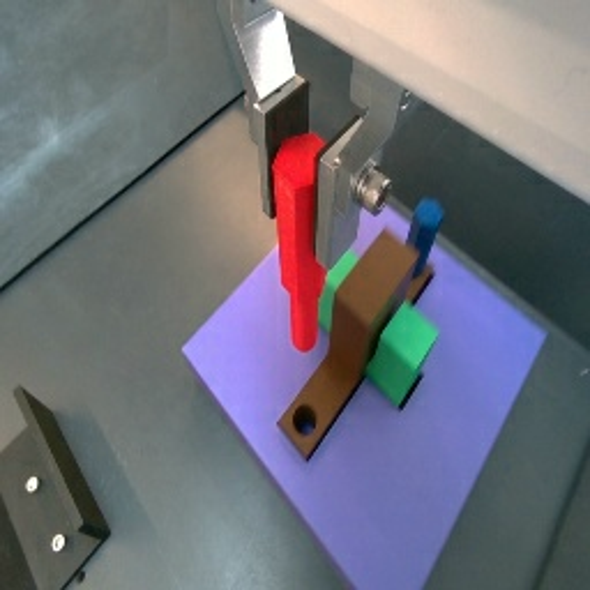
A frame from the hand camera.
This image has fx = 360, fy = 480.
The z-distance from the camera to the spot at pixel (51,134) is 0.435 m.
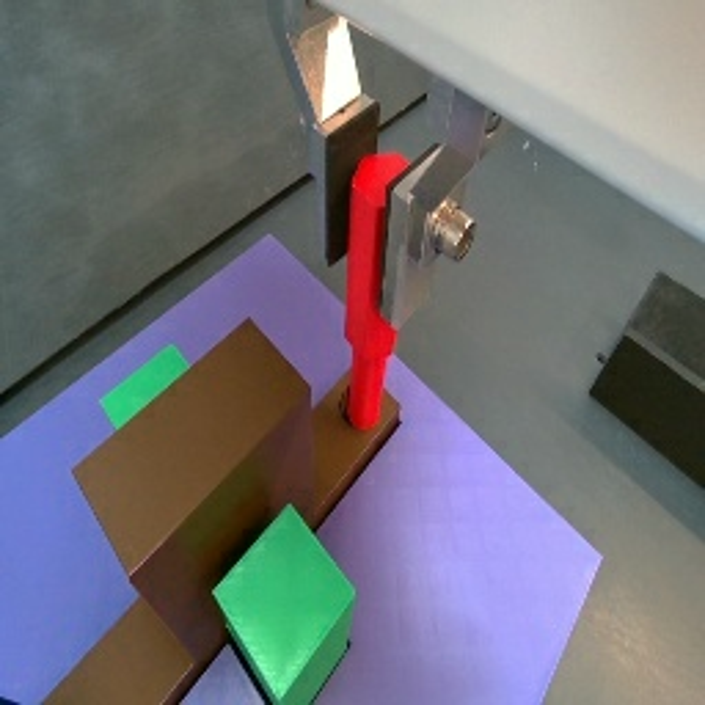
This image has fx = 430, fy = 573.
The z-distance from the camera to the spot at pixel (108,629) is 0.157 m.
